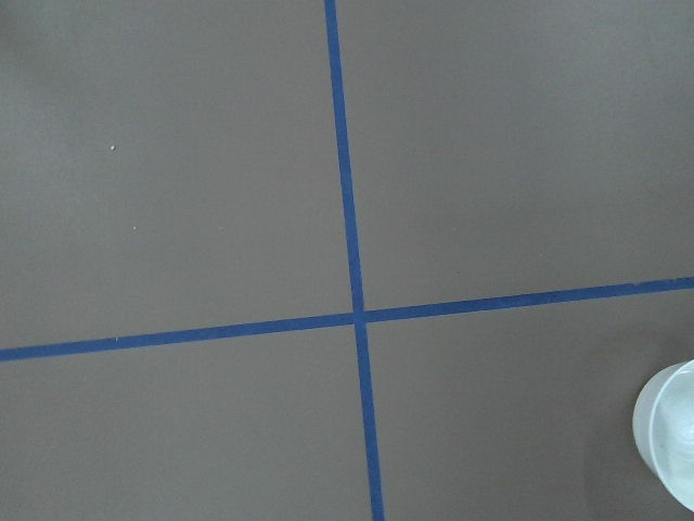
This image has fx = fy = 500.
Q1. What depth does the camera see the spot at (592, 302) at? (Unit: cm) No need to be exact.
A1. Somewhere near 42 cm.

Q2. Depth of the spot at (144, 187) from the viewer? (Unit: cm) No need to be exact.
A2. Somewhere near 44 cm.

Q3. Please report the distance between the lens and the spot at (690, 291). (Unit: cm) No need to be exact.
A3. That's 42 cm.

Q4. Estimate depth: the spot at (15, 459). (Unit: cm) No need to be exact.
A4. Somewhere near 42 cm.

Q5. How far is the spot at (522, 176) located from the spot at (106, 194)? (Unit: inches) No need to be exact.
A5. Straight line: 14 in.

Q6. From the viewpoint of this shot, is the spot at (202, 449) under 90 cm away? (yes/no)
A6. Yes.

